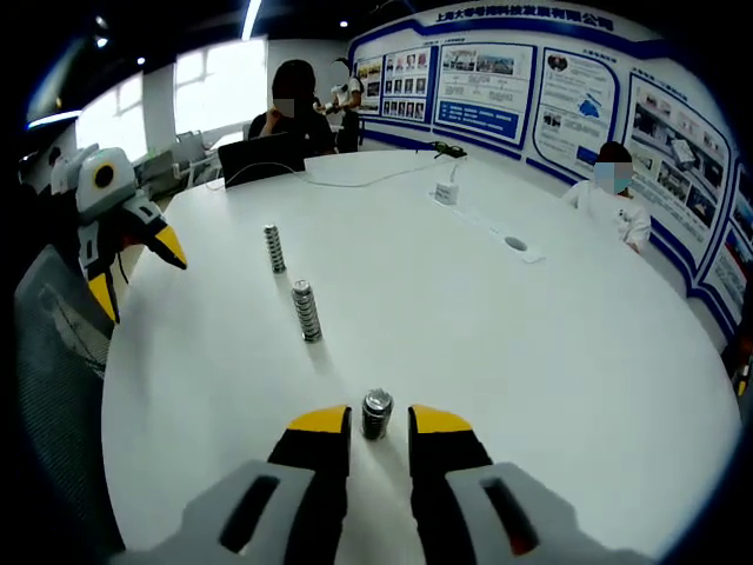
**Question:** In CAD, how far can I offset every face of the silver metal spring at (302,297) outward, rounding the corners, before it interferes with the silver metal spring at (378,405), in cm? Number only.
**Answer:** 8

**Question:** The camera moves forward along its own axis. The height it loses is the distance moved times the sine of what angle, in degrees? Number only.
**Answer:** 40

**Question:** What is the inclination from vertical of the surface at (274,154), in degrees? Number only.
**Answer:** 12

